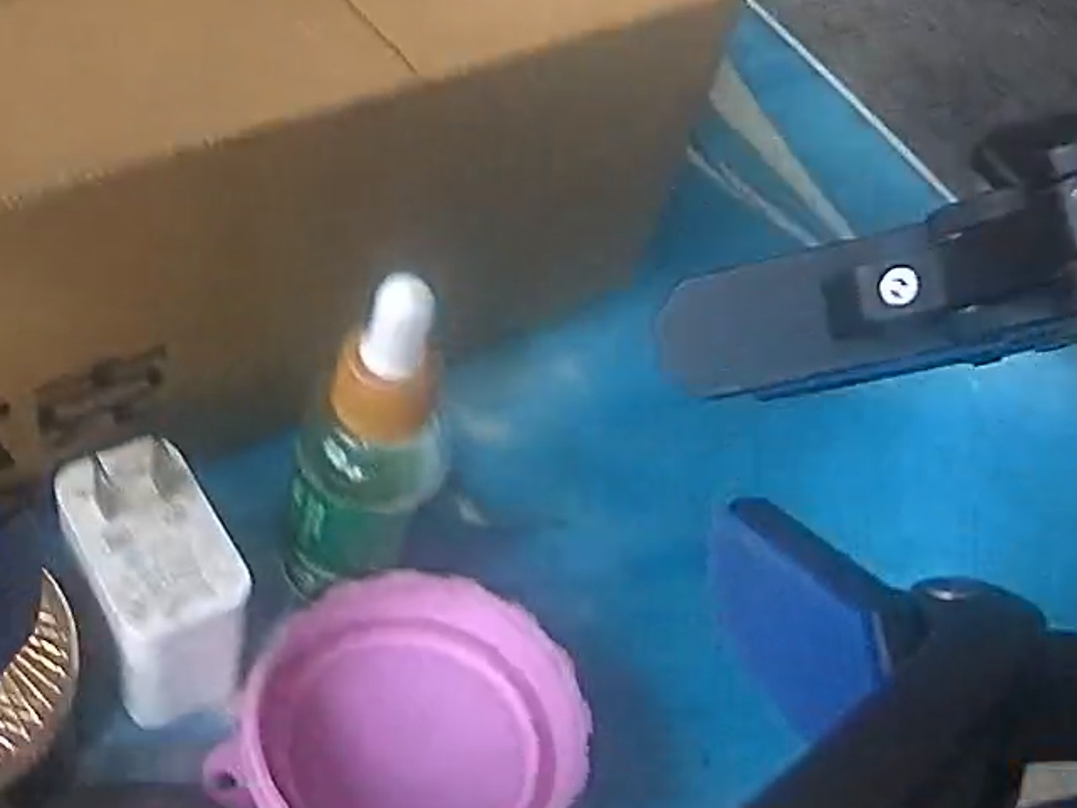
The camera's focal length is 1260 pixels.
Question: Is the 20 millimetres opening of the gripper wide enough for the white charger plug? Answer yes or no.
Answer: no

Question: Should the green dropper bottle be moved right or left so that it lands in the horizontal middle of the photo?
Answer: right

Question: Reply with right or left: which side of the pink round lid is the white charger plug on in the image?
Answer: left

